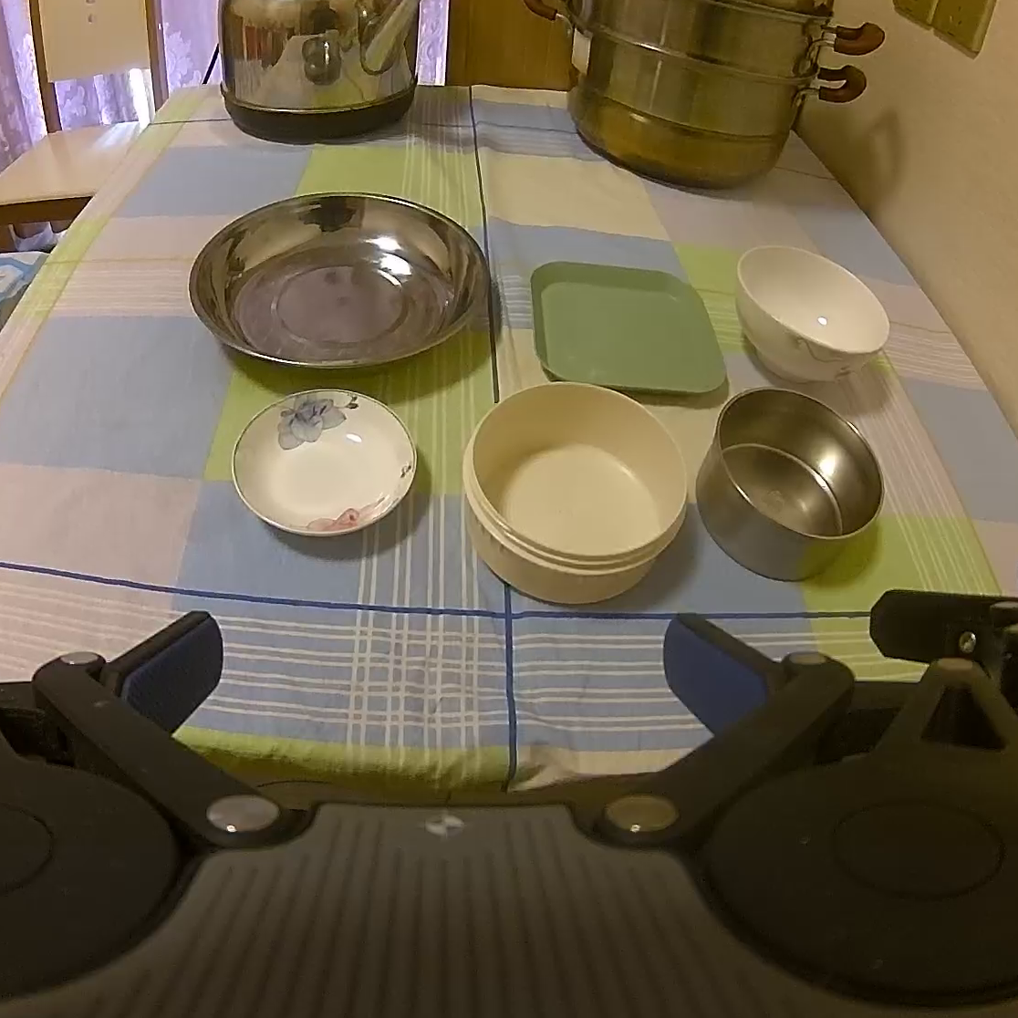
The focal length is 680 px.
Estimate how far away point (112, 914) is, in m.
0.042
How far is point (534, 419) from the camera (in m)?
0.383
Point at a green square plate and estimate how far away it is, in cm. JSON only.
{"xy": [628, 329], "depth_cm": 47.6}
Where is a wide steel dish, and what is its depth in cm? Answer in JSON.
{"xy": [340, 291], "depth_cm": 48.9}
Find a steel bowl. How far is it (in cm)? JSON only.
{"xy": [790, 483], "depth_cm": 39.3}
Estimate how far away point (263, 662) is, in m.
0.313
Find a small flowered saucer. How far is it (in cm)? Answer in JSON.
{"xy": [325, 460], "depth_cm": 39.0}
